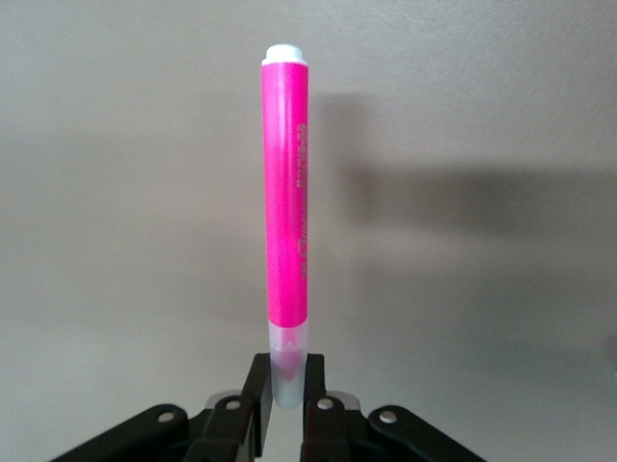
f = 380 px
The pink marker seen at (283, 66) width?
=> Somewhere near 1.3 centimetres.
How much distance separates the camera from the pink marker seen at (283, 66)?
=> Roughly 10.2 centimetres.
